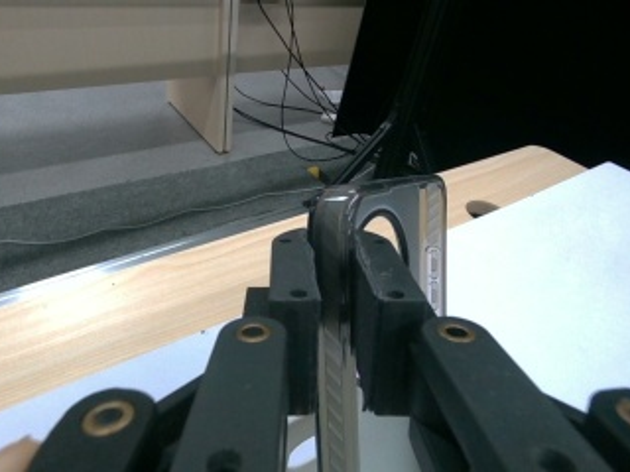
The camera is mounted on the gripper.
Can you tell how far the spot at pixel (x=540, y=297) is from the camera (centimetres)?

36.3 centimetres.

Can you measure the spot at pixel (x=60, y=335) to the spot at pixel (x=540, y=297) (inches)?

14.6 inches.

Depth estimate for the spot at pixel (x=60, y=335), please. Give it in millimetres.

284 millimetres.

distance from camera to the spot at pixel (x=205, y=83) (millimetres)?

1651 millimetres.

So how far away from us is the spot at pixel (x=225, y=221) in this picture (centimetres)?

144.3 centimetres.

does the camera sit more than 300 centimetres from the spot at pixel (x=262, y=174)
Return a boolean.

False

